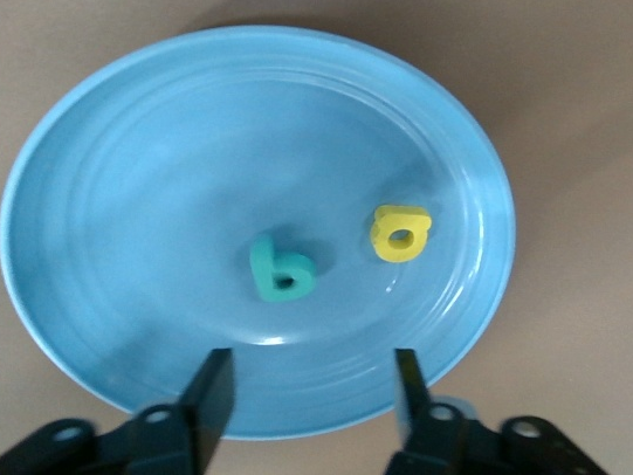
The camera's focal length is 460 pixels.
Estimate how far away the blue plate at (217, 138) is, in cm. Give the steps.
Real size ~ 18.7 cm
Edges: (14, 167), (503, 293)
Size in the image = sqrt((503 - 14)**2 + (293 - 167)**2) = 505 px
Distance from the camera = focal length * real size / size in the image = 460 * 18.7 / 505 = 17.0 cm
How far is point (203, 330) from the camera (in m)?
0.21
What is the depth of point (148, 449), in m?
0.10
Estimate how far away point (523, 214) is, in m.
0.21
